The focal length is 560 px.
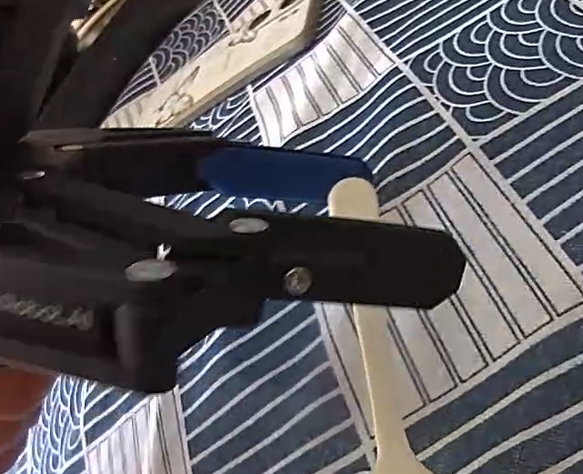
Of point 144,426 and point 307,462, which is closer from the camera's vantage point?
point 307,462

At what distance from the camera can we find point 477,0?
237 mm

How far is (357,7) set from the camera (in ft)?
0.955

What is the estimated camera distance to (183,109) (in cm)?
36.2

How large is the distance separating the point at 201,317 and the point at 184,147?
93 millimetres

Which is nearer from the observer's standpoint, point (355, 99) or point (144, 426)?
point (144, 426)

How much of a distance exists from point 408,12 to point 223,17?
0.753ft

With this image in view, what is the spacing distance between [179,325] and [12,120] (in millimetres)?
98

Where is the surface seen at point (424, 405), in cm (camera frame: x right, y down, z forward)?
(3.5, 4.5, 14.2)

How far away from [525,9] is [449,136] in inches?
2.97

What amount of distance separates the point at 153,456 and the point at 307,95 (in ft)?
0.578

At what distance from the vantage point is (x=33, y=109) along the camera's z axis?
0.156 m

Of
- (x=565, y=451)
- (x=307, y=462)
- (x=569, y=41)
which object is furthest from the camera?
(x=569, y=41)

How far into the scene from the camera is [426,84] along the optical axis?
0.220m

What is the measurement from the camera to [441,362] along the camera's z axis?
0.146 m

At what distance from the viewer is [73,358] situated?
0.083 metres

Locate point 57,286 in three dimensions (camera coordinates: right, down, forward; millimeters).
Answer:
(-37, 6, 82)

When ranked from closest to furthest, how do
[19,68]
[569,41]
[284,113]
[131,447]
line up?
[19,68] < [569,41] < [131,447] < [284,113]

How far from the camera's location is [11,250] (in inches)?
3.44

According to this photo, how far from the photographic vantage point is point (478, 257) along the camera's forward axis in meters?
0.157

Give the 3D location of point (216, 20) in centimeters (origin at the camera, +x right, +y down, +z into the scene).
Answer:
(-7.0, -18.8, 45.6)
